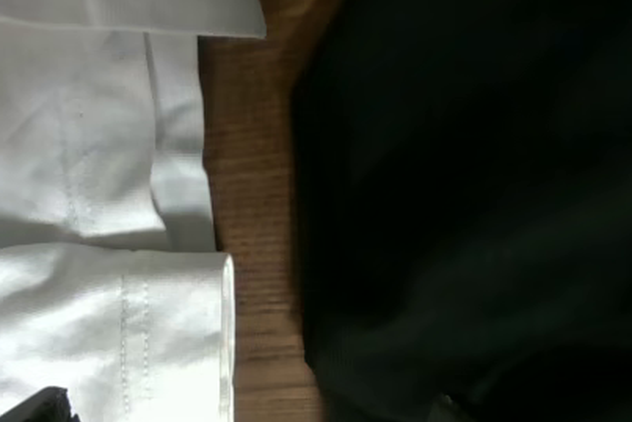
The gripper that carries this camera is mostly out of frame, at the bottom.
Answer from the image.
How should I move — left/right, up/down — so the gripper aims at the black garment @ column 524, row 98 in centimetres?
Right by 5.7 cm and up by 5.2 cm
Measured only along the gripper's pointing direction, how far away from the fingertips is the black garment @ column 524, row 98 in centimetres?
3.6 cm
